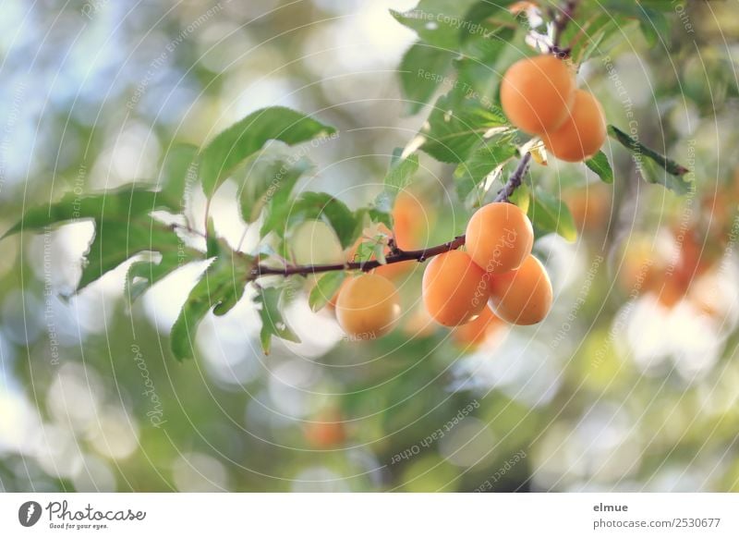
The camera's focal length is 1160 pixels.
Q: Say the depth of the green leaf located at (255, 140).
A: Approximately 44.6 cm
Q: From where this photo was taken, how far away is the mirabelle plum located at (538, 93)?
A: Approximately 39.9 cm
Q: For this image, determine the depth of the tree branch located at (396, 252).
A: Approximately 43.8 cm
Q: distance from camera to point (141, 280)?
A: Approximately 46.0 cm
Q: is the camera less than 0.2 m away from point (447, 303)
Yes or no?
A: No
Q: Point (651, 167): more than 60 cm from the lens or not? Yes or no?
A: No
